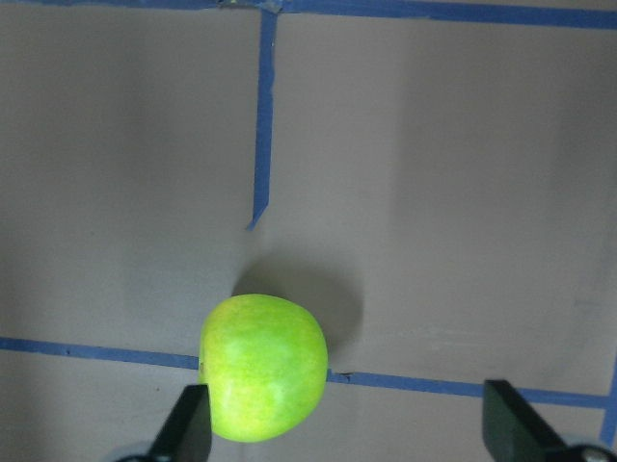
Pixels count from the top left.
fingertips → the lime green apple (millimetres) = 81
